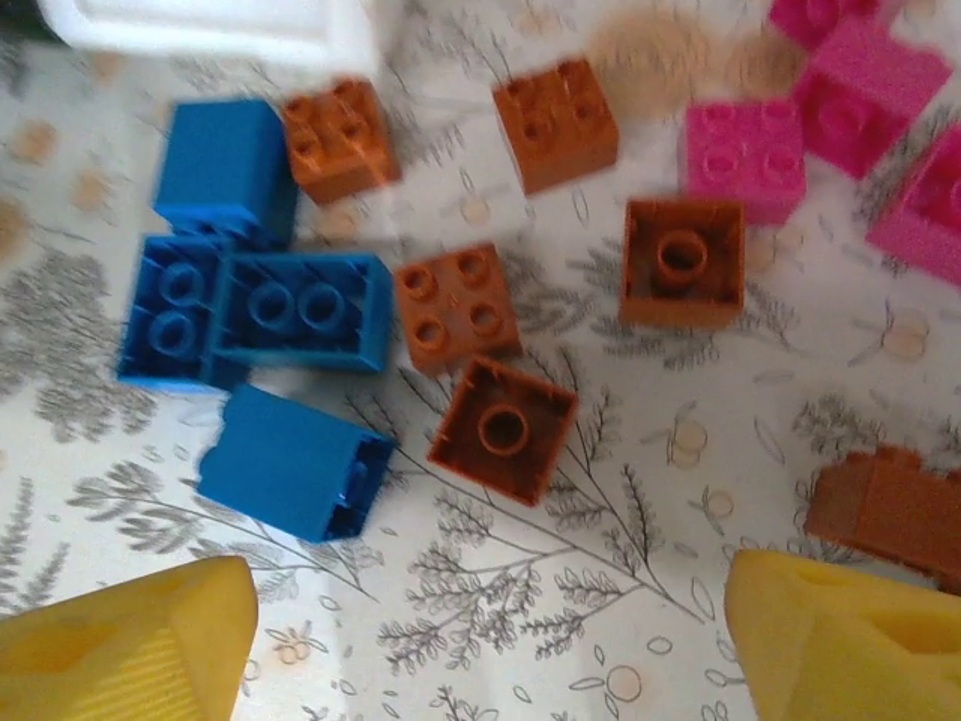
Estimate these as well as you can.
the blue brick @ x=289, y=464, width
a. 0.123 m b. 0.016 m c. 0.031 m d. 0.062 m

c. 0.031 m

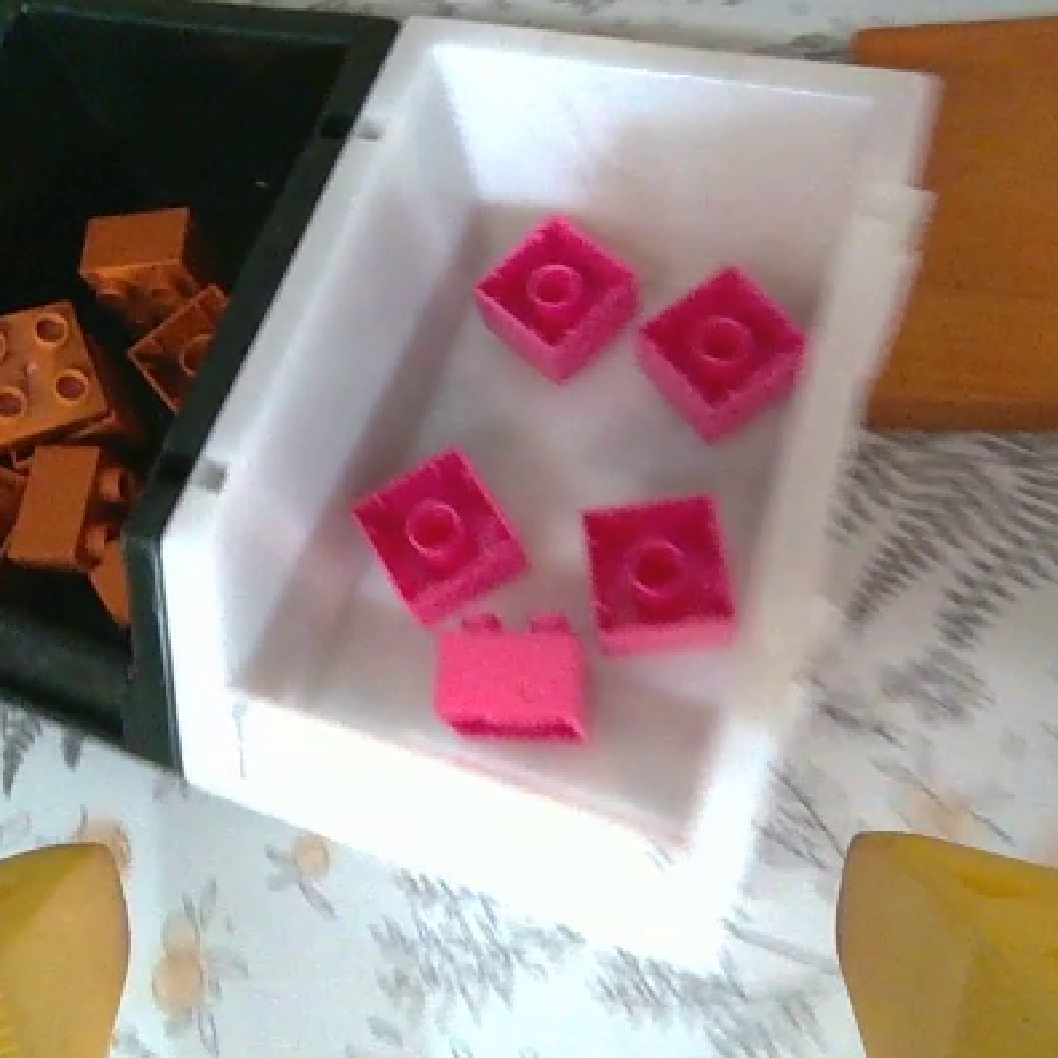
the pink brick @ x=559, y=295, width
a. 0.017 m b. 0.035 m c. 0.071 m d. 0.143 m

b. 0.035 m

